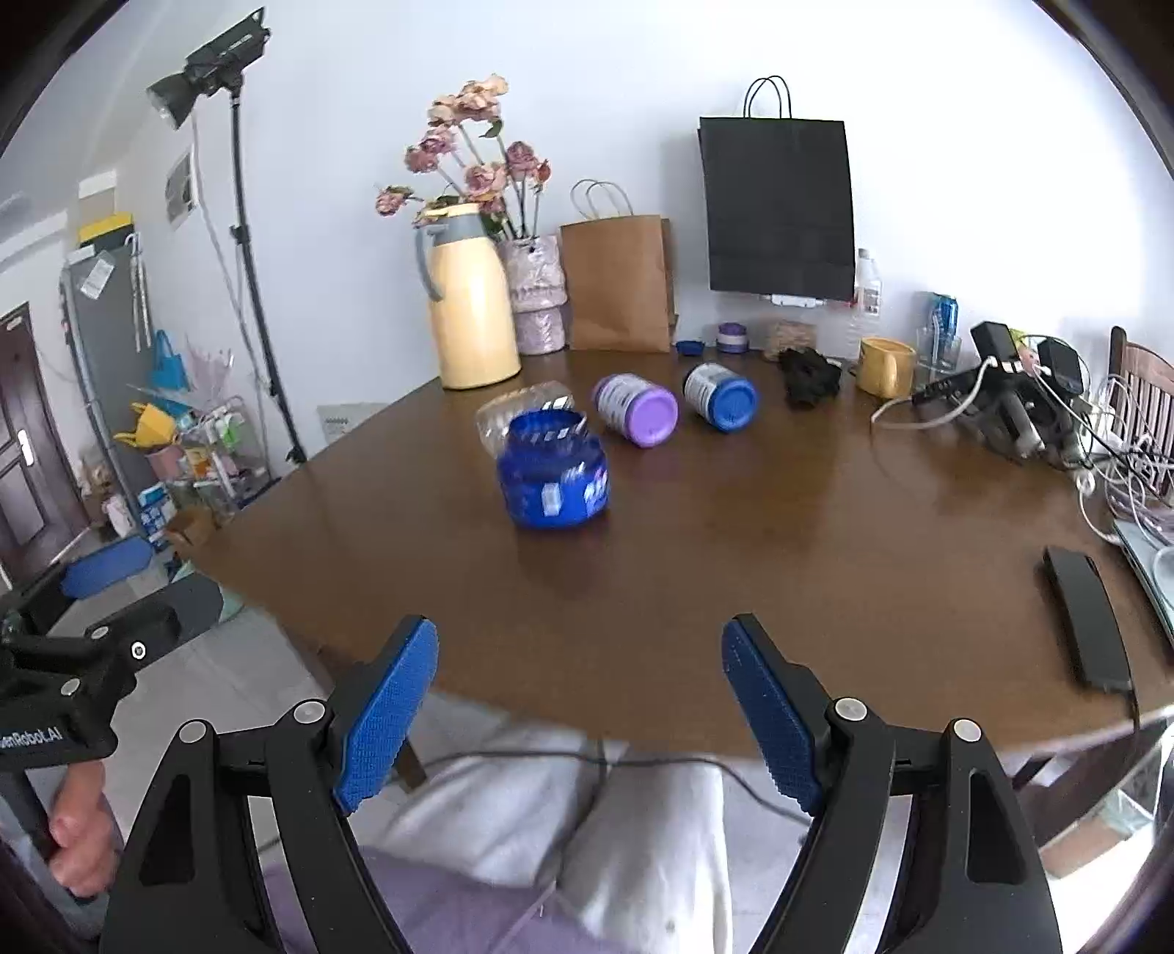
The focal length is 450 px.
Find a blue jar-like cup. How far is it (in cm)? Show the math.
Location: (552, 468)
Endpoints: (546, 409), (557, 526)
Apparent size = sqrt((557 - 546)**2 + (526 - 409)**2) = 118 px
Actual size ~ 9.3 cm
Depth = focal length * actual size / apparent size = 450 * 9.3 / 118 = 35.5 cm
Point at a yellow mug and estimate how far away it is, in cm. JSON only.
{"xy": [886, 365], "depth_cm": 51.6}
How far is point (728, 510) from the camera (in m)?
0.36
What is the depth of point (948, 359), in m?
0.55
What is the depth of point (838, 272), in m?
0.58
